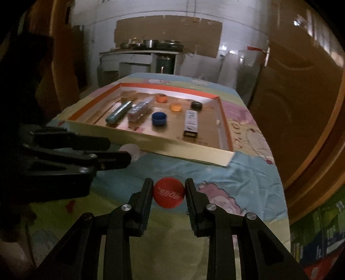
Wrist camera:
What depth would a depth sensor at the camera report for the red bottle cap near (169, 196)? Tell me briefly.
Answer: That's 4.2 inches.
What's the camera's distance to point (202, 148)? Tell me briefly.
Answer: Point (202, 148) sits about 6.9 inches away.
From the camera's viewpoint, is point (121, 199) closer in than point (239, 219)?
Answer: Nope
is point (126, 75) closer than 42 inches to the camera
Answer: Nope
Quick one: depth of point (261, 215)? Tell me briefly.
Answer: Close to 5.2 inches.
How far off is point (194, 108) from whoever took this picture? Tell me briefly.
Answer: About 12.5 inches.
